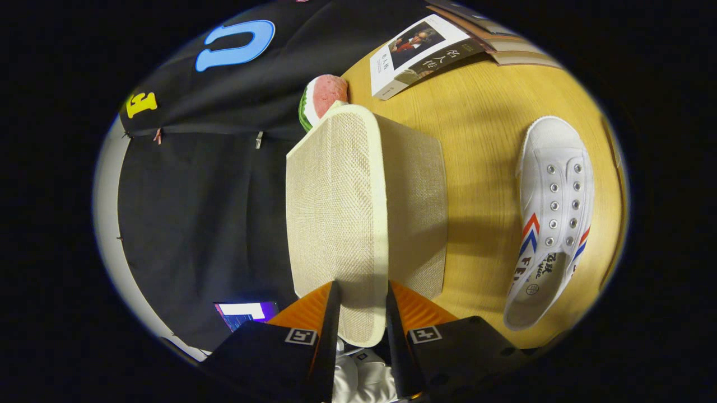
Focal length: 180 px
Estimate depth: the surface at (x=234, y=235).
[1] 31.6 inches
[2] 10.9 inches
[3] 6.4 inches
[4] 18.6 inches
[1] 31.6 inches
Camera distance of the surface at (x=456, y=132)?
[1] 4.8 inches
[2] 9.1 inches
[2] 9.1 inches
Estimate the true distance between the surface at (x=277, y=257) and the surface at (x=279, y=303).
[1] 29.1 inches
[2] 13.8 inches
[2] 13.8 inches
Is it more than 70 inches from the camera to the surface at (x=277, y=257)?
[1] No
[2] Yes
[1] No
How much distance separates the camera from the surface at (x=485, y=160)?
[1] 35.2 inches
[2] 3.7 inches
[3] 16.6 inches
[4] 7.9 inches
[4] 7.9 inches
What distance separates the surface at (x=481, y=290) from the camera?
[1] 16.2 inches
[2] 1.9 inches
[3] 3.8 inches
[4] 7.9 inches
[4] 7.9 inches
